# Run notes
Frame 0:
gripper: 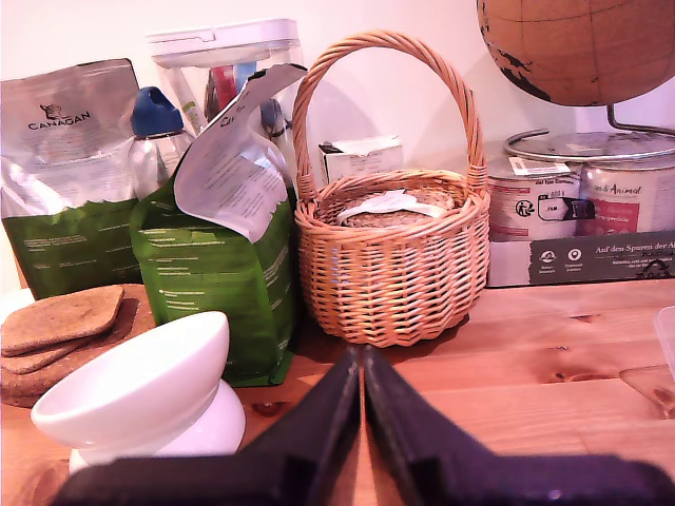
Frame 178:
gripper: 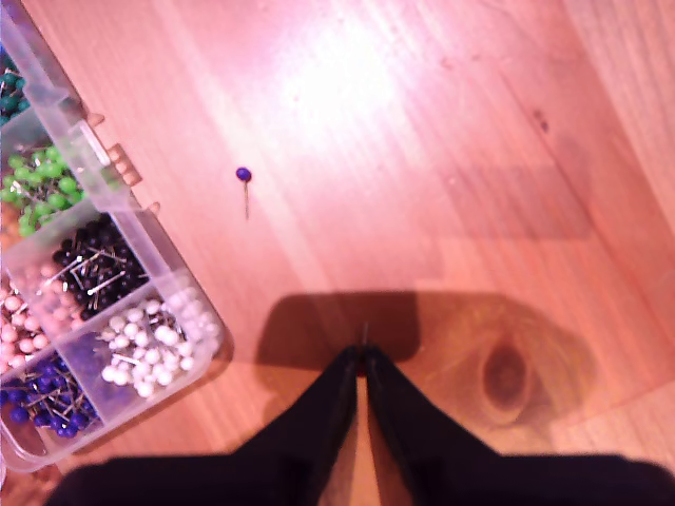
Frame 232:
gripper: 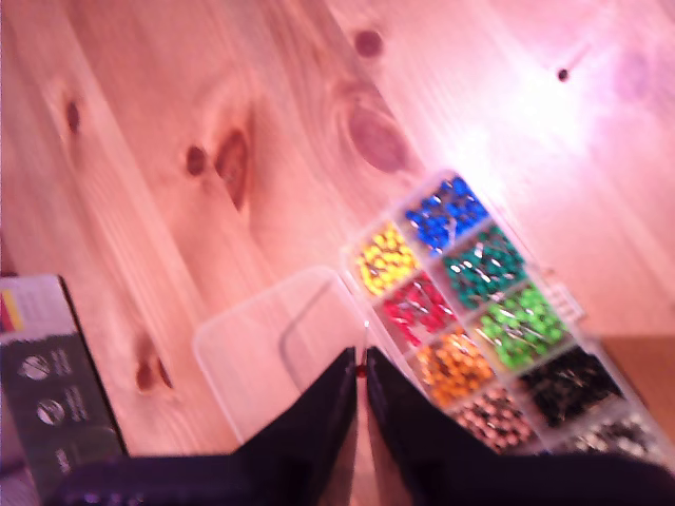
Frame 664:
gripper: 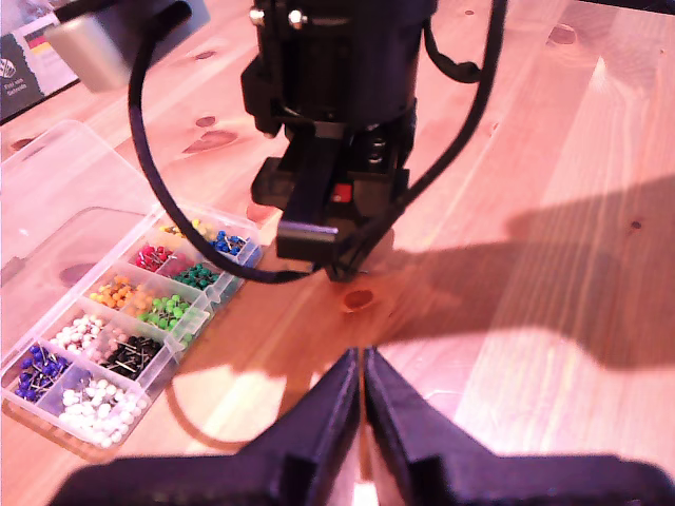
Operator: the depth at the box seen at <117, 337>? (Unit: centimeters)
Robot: 22.4
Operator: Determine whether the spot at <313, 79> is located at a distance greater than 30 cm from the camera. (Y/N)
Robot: N
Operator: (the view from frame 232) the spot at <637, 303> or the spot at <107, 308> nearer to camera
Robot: spot at <637, 303>
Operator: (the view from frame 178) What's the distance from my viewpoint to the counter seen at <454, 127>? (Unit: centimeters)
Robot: 12.5
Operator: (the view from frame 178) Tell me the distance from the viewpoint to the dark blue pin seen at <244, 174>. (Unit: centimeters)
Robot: 12.9
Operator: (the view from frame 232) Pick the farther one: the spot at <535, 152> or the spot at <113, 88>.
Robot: spot at <113, 88>
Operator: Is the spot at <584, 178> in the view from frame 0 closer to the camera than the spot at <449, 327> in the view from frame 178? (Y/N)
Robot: N
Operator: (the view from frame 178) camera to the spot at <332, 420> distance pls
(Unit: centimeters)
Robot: 9.1
